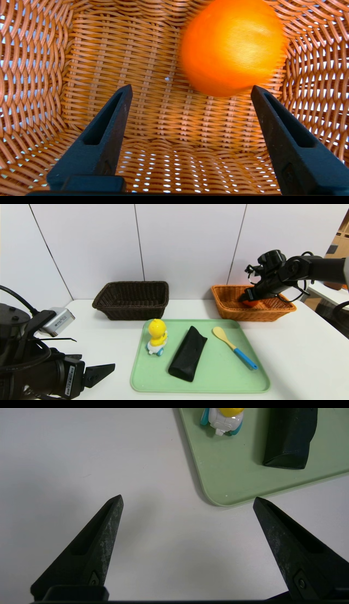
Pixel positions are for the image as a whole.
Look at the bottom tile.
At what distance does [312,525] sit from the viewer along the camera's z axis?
0.894ft

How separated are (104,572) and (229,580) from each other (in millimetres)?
204

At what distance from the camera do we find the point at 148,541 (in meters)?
0.236

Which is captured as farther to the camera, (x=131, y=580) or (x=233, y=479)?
(x=233, y=479)

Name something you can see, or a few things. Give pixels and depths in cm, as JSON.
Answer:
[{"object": "tray", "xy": [226, 475], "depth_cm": 25.9}, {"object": "duck", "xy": [222, 417], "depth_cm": 23.1}]

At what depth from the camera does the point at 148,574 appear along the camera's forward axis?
0.760 ft

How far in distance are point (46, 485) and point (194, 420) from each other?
226 mm

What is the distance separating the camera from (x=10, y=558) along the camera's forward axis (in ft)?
0.694

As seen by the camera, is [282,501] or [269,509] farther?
[282,501]

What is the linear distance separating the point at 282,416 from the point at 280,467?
0.239 feet

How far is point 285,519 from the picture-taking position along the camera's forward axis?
0.311 ft

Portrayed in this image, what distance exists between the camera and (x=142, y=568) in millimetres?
231

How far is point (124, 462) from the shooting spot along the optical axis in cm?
24.3

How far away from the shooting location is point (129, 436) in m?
0.248

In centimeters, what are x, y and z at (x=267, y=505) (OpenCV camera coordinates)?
(5.7, -0.1, 10.8)

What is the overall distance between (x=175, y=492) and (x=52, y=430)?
0.186 meters

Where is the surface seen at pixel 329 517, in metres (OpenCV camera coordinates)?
(0.248, 0.016, 0.278)
